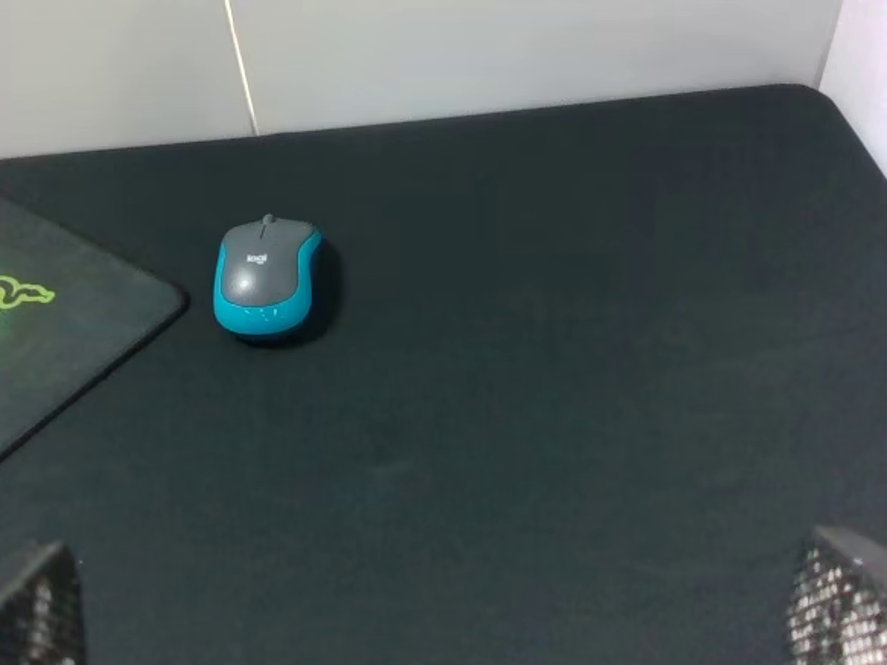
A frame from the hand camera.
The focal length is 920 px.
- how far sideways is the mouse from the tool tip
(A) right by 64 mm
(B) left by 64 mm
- (B)
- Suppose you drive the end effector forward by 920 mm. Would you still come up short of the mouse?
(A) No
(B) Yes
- (A)
